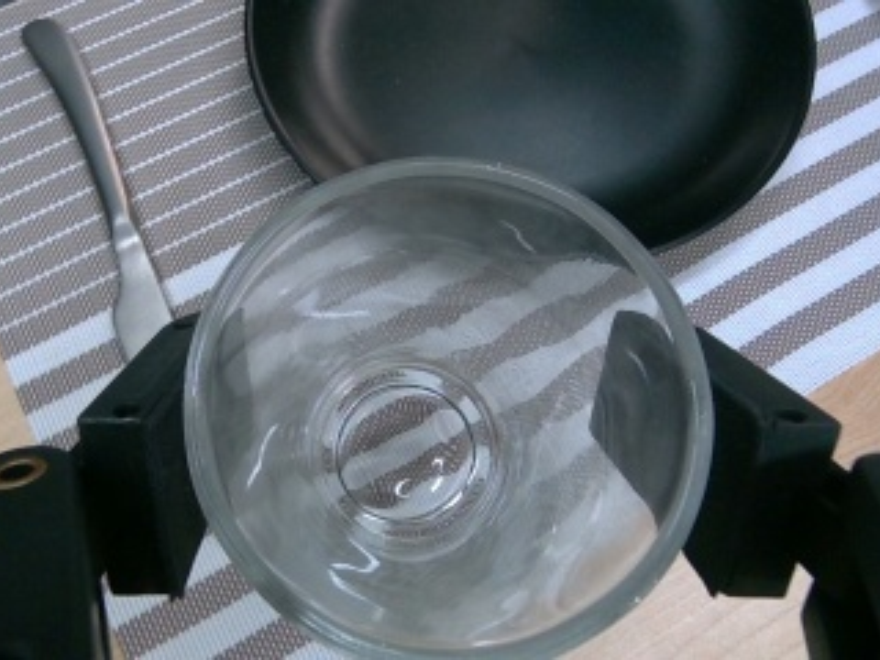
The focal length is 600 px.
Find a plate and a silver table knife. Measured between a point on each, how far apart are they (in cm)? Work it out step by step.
Plate: pixel (639, 100), depth ≈ 23.3 cm
Silver table knife: pixel (141, 314), depth ≈ 21.7 cm
Offset in the image plane ≈ 20.7 cm
Depth offset = 23.3 - 21.7 = 1.6 cm
Distance = √(offset in the image plane² + depth offset²) = √(20.7² + 1.6²) = 20.8 cm
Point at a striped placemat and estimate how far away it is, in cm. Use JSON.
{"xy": [818, 276], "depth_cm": 22.0}
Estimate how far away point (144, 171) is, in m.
0.236
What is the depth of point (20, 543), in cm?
6.2
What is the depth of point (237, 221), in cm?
22.9
